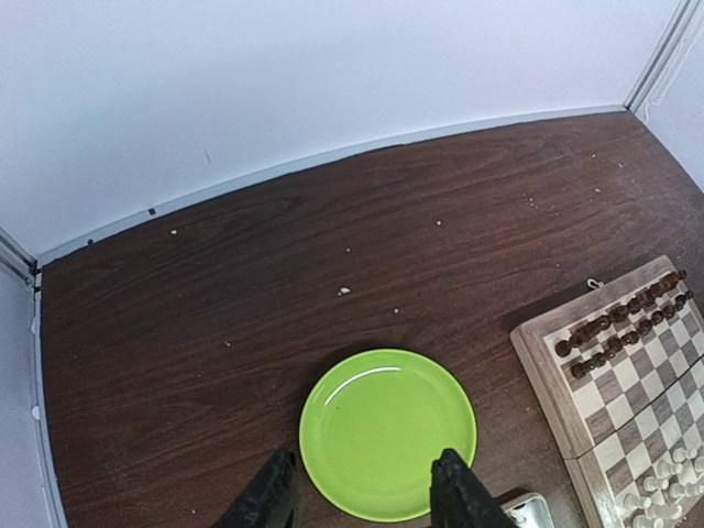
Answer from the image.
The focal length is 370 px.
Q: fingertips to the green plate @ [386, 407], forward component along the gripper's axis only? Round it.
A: roughly 17 centimetres
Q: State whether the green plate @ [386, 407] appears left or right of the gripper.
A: right
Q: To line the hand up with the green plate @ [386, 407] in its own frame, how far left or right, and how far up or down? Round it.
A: right 2 centimetres; down 15 centimetres
